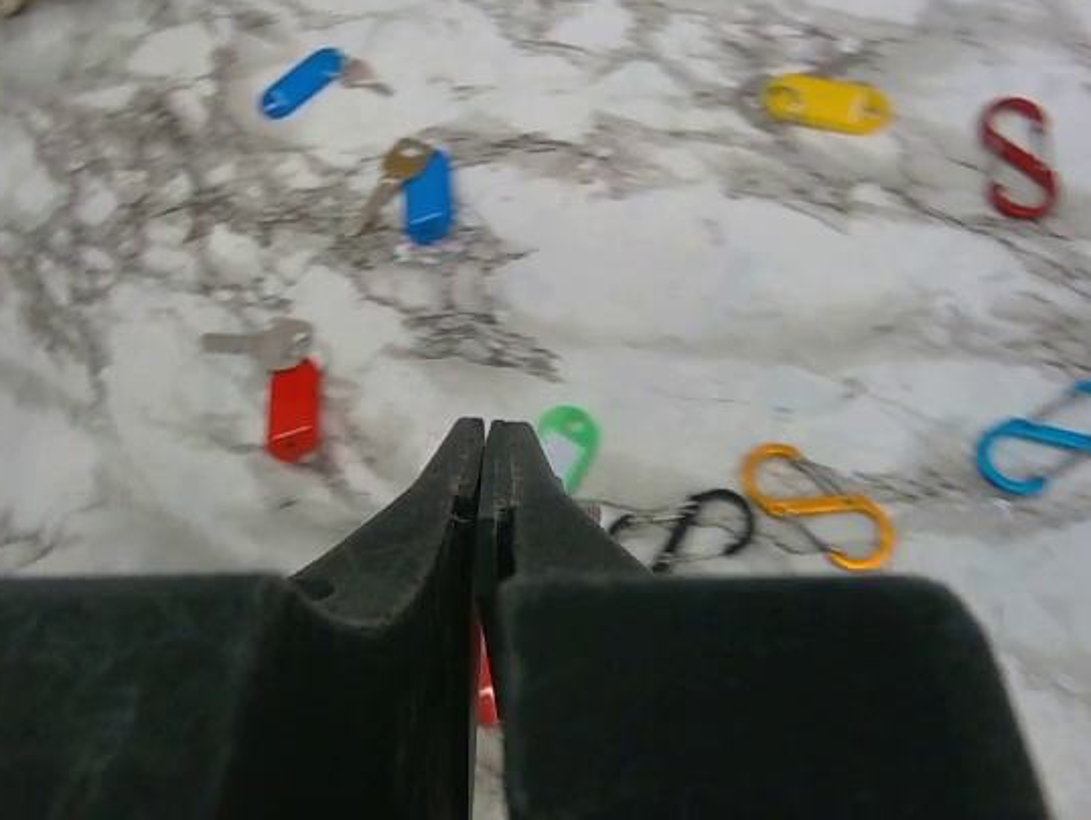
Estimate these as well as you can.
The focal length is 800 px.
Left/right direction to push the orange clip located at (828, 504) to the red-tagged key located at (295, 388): left.
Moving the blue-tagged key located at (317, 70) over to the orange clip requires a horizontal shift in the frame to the right.
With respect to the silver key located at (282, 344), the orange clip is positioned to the right in the frame.
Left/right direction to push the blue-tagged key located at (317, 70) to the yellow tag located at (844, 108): right.
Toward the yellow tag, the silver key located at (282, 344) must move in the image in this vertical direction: up.
